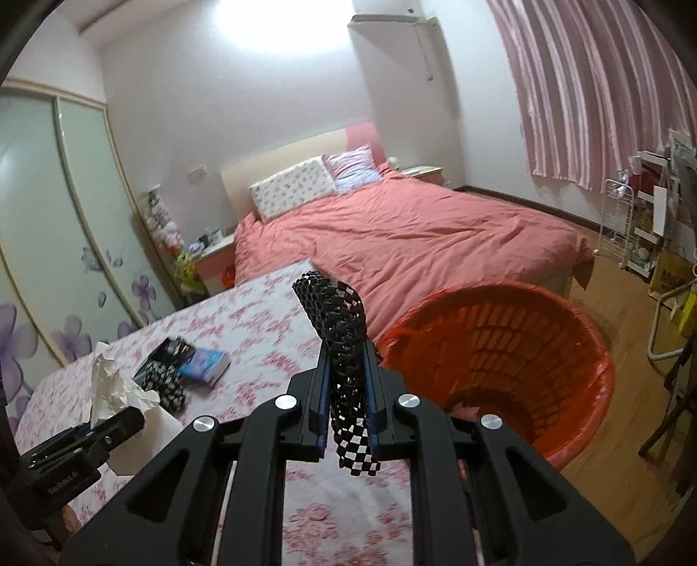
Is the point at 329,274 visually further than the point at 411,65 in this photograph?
No

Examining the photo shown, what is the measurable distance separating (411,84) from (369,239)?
2226 mm

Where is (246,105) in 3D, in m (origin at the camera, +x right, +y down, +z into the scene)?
(-0.906, -1.589, 1.877)

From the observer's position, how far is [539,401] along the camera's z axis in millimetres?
322

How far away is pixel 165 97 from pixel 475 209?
2669 mm

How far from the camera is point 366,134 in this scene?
7.430ft

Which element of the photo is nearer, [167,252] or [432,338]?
[432,338]

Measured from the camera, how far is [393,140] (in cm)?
244.6

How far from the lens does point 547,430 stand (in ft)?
0.884

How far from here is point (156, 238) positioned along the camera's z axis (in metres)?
1.895

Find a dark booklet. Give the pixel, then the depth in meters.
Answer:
[170, 353], 0.331 meters

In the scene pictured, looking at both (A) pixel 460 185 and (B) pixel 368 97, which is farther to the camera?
(A) pixel 460 185

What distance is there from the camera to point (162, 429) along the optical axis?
0.143 m

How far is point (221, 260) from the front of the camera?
203.0 cm

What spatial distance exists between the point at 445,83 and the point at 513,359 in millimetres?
3232

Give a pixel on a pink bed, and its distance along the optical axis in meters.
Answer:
[414,235], 1.155 meters

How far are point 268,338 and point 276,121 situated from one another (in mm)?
2324

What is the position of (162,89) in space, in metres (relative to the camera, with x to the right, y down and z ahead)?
(-1.699, -1.776, 1.497)

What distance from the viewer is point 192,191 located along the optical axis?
201.9 cm

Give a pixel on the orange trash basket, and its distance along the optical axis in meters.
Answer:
(501, 362), 0.387 meters
